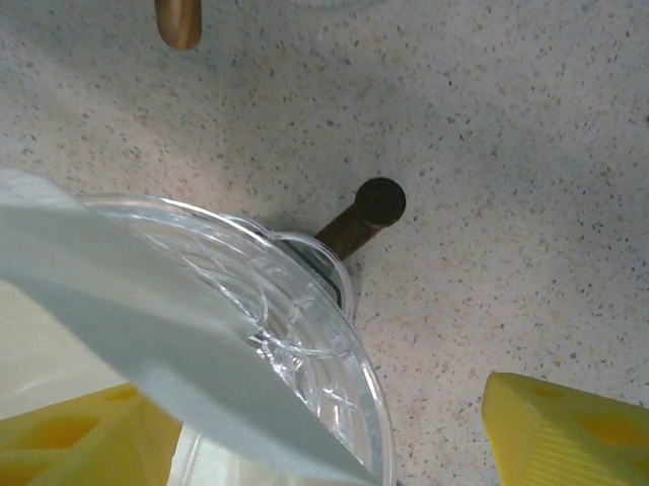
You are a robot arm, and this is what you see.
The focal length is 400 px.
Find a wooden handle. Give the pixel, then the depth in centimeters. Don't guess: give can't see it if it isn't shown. (363, 215), 15.0 cm
